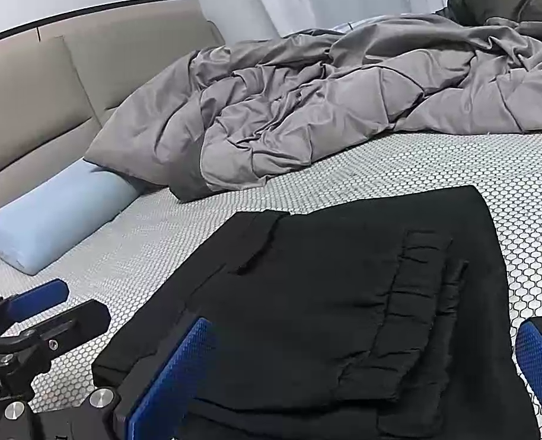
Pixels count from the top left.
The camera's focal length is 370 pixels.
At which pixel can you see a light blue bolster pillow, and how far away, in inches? x=57, y=218, 36.2 inches
